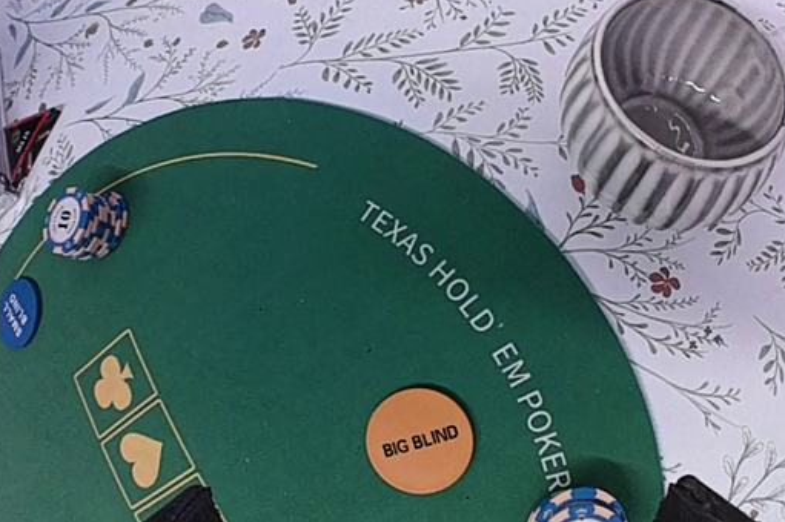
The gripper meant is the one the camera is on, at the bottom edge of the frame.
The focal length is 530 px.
Operator: How far should you strafe to line up with the orange disc?
Robot: It's 0.3 inches left.
Operator: Please report the distance between the lens and the orange disc.
Robot: Around 8.8 inches.
